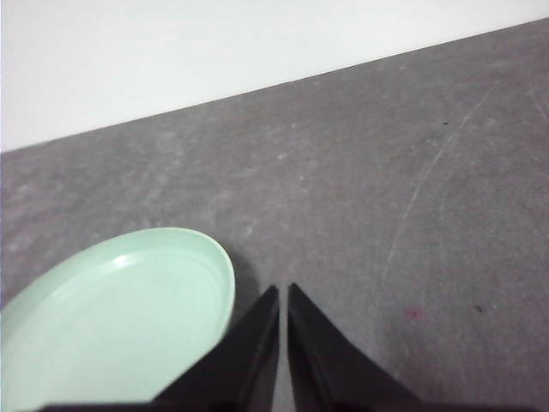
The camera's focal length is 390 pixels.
(1) Say the move that gets the fingers lined up with the plate at (118, 319). Measure in cm. No need to be exact.
Solution: 13 centimeters left, 12 centimeters down
(2) How far must the jaws travel forward to reach the level of the plate at (118, 319)? Measure in cm. No need to be exact.
Solution: 15 centimeters
